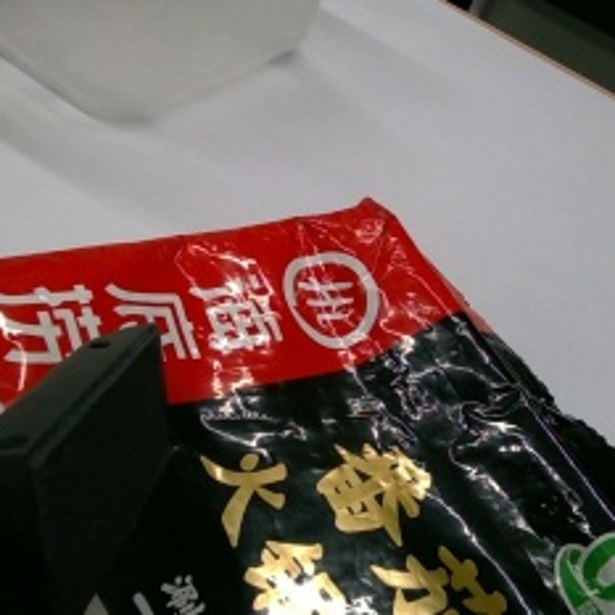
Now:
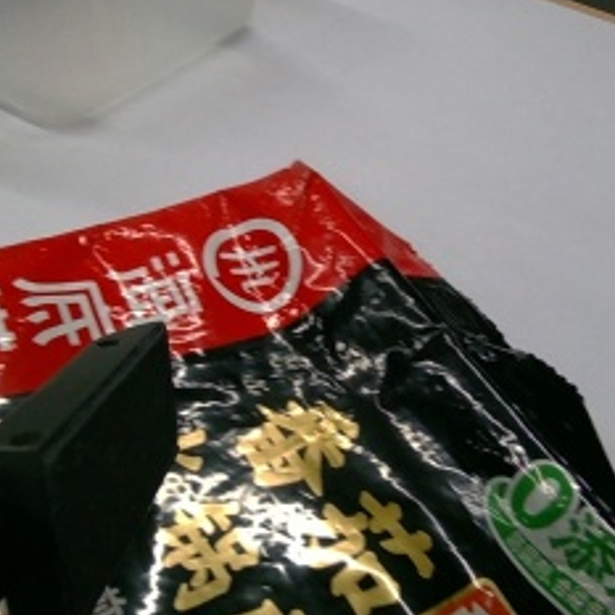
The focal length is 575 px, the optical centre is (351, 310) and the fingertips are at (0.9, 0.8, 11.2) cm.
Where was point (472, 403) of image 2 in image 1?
[547, 468]
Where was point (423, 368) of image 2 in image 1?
[499, 426]
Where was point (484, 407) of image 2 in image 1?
[558, 473]
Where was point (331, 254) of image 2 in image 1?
[410, 300]
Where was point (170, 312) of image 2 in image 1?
[251, 338]
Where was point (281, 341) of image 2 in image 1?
[355, 381]
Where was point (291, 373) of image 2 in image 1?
[366, 415]
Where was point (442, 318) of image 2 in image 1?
[514, 378]
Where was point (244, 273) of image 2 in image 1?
[318, 305]
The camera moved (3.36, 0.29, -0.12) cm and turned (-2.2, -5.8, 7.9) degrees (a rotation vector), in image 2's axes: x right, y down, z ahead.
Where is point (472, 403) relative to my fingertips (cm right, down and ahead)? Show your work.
In image 1: (547, 468)
Lens distortion: small
Without the rotation = (547, 468) rotated by (2.2, 5.8, -7.9) degrees = (632, 417)
Shift in x = 632 - 472 = 160 px
Pixels from centre = 632 - 351 = 281 px
Depth = (focal length · move right - pixels from centre · move ahead) / shift = (575 · 3.36 - 281 · (-0.12)) / 160 = (1932 - (-33.72)) / 160 = 1965.72 / 160 = 12.3 cm
Right of the camera = (x - centre x) · depth / focal length = (472 - 351) · 12.3 / 575 = 2.6 cm
Down from the camera = (y - centre y) · depth / focal length = (403 - 310) · 12.3 / 575 = 2.0 cm
Offset = (right, down, depth) - fingertips = (2.6, 2.0, 12.3) - (0.9, 0.8, 11.2) = (1.7, 1.2, 1.1) cm
Between the fingers? maybe
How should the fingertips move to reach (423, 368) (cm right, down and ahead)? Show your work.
In image 1: (499, 426)
Lens distortion: small
Without the rotation = (499, 426) rotated by (2.2, 5.8, -7.9) degrees = (575, 381)
Shift in x = 575 - 423 = 152 px
Pixels from centre = 575 - 351 = 224 px
Depth = (focal length · move right - pixels from centre · move ahead) / shift = (575 · 3.36 - 224 · (-0.12)) / 152 = (1932 - (-26.88)) / 152 = 1958.88 / 152 = 12.9 cm
Right of the camera = (x - centre x) · depth / focal length = (423 - 351) · 12.9 / 575 = 1.6 cm
Down from the camera = (y - centre y) · depth / focal length = (368 - 310) · 12.9 / 575 = 1.3 cm
Offset = (right, down, depth) - fingertips = (1.6, 1.3, 12.9) - (0.9, 0.8, 11.2) = (0.7, 0.5, 1.7) cm
Between the fingers? maybe
